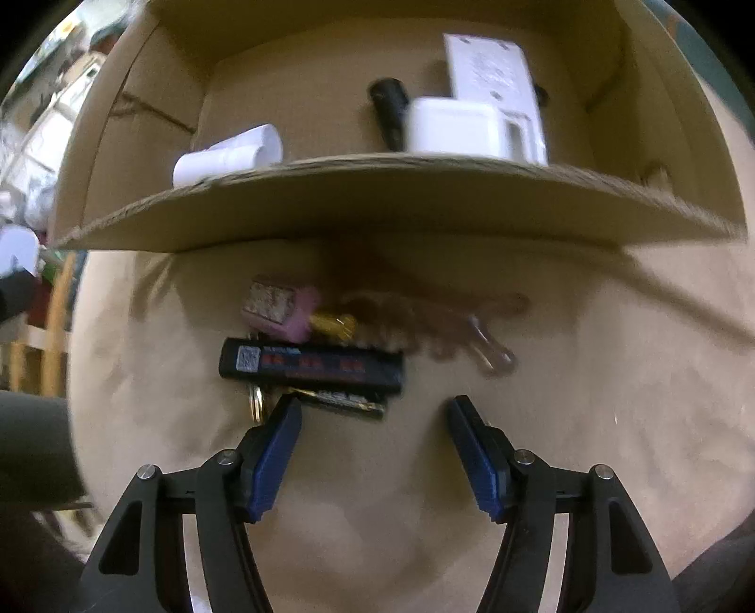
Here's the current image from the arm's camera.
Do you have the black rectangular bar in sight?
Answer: Yep.
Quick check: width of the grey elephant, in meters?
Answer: No grey elephant visible.
